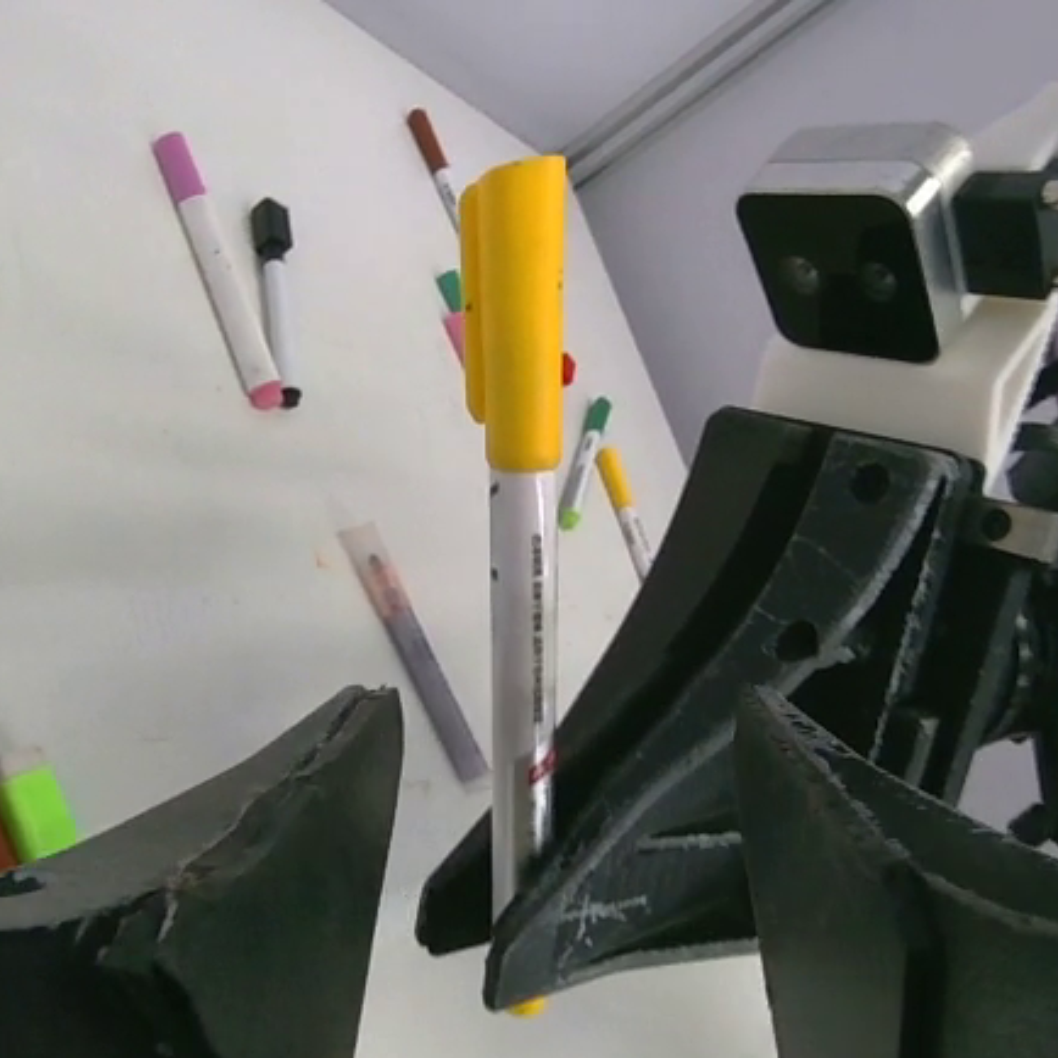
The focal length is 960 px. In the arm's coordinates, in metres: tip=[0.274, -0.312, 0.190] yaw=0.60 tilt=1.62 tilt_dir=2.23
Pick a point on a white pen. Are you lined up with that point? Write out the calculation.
White pen: at (520, 659)
Going straight down, the gripper lands at: (540, 721)
Offset right in the picture ≈ -0.011 m
Offset up in the picture ≈ 0.003 m
Picture right, in the arm's axes = (cos(yaw), sin(yaw)) = (cos(0.60), sin(0.60)) = (0.825, 0.565)
Picture up, in the arm's axes = (-sin(yaw), cos(yaw)) = (-0.565, 0.825)
Move = offset right × picture right + offset up × picture up = -0.011 × (0.825, 0.565) + 0.003 × (-0.565, 0.825) = (-0.011, -0.004) m
Goal = tip + move = (0.274, -0.312) + (-0.011, -0.004) = (0.263, -0.316) m
Distance to move = √((-0.011)² + (-0.004)²) = 0.012 m
Lined up (within 0.02 m)? 0.012 < 0.02, so yes
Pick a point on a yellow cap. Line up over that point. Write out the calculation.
Yellow cap: at (510, 318)
Going straight down, the gripper lands at: (540, 721)
Offset right in the picture ≈ -0.047 m
Offset up in the picture ≈ 0.026 m
Picture right, in the arm's axes = (cos(yaw), sin(yaw)) = (cos(0.60), sin(0.60)) = (0.825, 0.565)
Picture up, in the arm's axes = (-sin(yaw), cos(yaw)) = (-0.565, 0.825)
Move = offset right × picture right + offset up × picture up = -0.047 × (0.825, 0.565) + 0.026 × (-0.565, 0.825) = (-0.053, -0.005) m
Goal = tip + move = (0.274, -0.312) + (-0.053, -0.005) = (0.221, -0.317) m
Distance to move = √((-0.053)² + (-0.005)²) = 0.053 m
Lined up before the move (within 0.02 m)? 0.053 ≥ 0.02, so no
